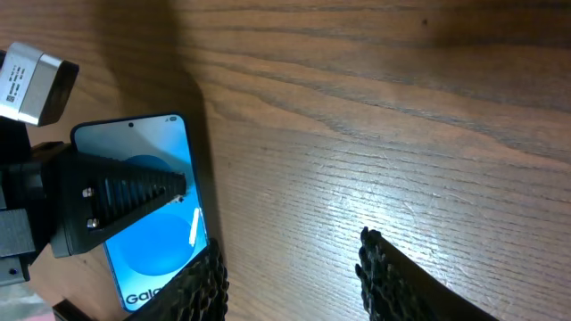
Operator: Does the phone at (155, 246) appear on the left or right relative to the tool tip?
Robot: left
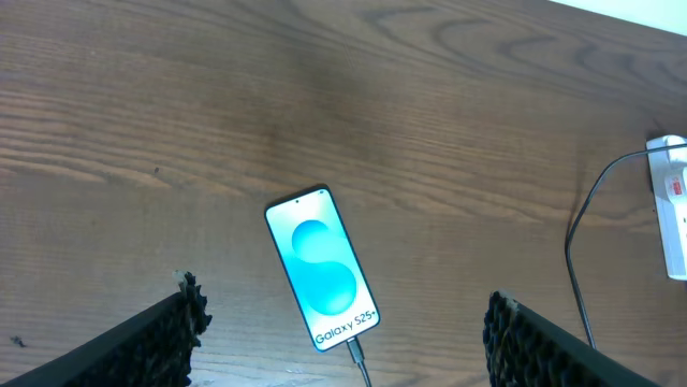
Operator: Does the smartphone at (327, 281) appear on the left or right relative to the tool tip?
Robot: left
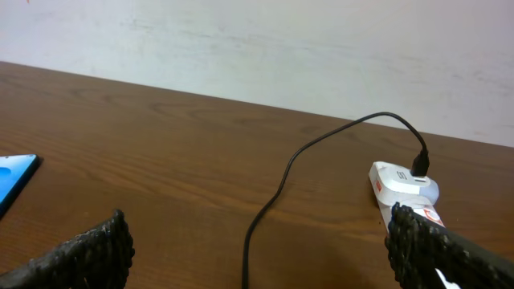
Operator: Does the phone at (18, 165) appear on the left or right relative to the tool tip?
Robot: left
